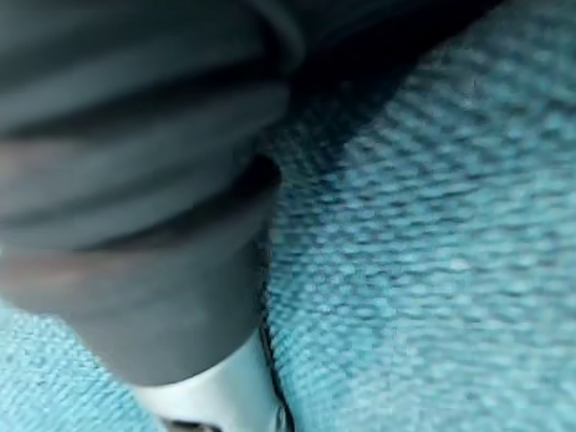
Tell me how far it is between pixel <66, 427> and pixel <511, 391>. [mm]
91
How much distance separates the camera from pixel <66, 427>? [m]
0.082
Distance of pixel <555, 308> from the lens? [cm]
5.8
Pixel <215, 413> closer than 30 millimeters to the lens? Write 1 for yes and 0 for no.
0
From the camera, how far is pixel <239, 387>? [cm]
7.7
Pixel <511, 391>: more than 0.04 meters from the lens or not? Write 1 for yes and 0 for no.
1
